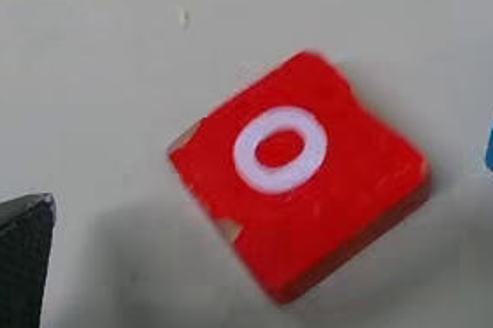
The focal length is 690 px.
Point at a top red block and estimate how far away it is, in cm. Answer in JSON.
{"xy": [292, 167], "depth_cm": 11.4}
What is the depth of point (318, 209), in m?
0.110
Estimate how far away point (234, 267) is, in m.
0.118
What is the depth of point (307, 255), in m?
0.107
